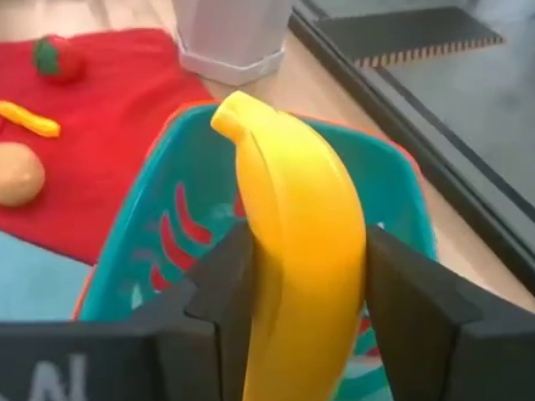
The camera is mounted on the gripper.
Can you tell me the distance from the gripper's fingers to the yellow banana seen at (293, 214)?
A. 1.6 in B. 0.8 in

B

